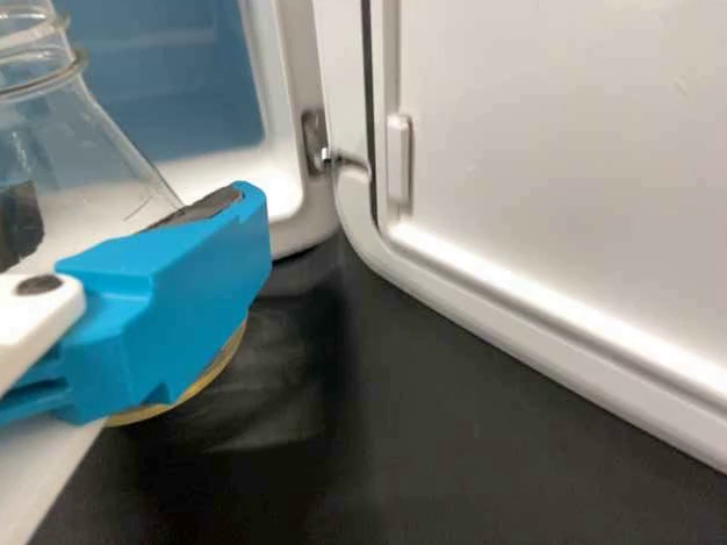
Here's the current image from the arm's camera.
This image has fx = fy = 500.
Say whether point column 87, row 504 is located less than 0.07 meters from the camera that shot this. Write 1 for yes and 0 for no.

0

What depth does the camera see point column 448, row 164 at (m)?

roughly 0.189 meters

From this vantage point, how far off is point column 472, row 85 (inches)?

roughly 6.5 inches

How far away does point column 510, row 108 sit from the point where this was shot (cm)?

roughly 16.1 centimeters

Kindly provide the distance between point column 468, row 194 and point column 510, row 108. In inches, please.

roughly 1.5 inches

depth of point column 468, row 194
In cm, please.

roughly 18.9 centimeters

